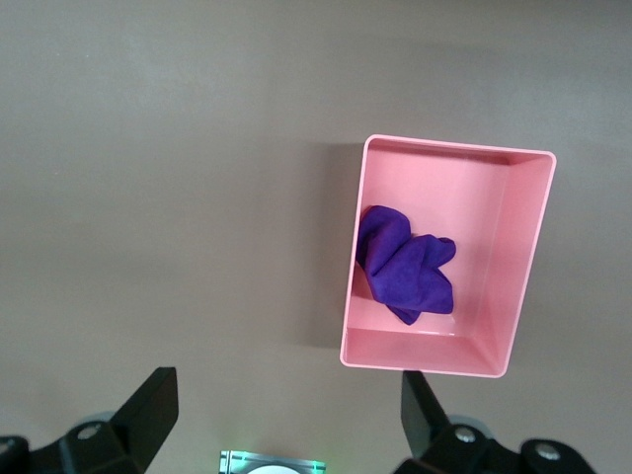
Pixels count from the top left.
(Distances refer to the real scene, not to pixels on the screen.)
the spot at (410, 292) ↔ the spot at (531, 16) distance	0.419m.
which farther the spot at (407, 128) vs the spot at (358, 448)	The spot at (358, 448).
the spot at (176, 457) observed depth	0.711m.
